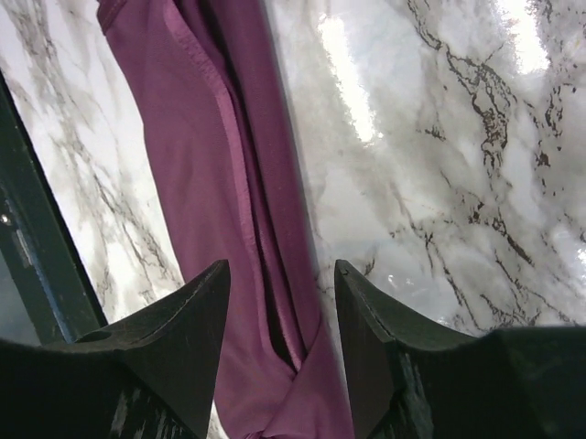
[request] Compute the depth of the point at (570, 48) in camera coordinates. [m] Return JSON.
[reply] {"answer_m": 0.108}
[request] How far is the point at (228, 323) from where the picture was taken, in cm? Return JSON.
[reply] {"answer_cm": 19.7}
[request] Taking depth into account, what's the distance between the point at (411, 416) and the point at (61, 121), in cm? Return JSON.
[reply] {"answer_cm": 29.2}
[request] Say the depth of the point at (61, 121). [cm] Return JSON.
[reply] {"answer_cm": 25.7}
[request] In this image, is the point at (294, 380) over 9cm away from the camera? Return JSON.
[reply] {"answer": true}
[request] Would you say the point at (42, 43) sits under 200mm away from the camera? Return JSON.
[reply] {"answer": false}
